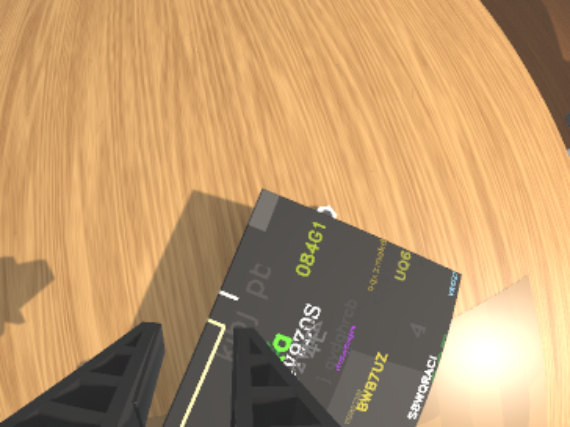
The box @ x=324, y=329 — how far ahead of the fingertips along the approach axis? About 5.2 cm
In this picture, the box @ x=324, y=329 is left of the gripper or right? Right
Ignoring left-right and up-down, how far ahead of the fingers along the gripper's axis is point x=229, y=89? About 17.1 cm
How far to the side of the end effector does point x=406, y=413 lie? Right 10.0 cm
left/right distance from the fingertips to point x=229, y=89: Right 0.4 cm
